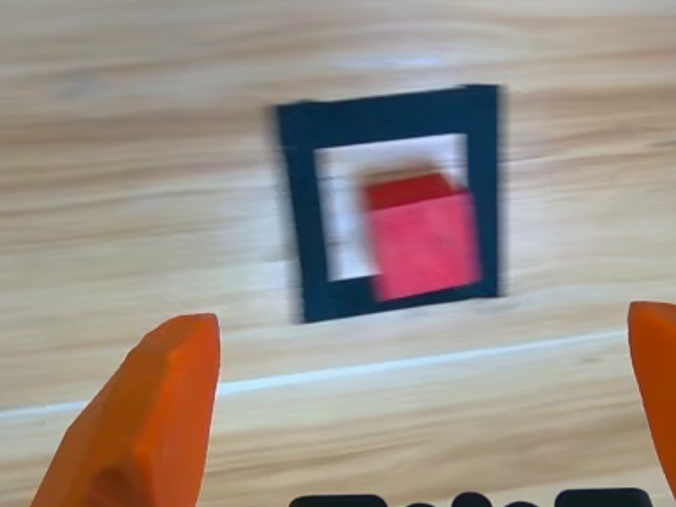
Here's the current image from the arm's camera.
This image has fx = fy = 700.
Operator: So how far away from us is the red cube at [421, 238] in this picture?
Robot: It's roughly 28.9 cm from the lens.
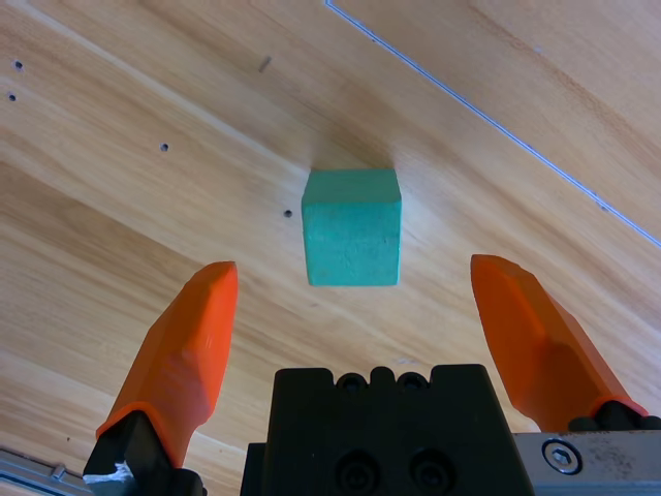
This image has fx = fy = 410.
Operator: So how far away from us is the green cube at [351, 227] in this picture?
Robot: It's roughly 16.4 cm from the lens.
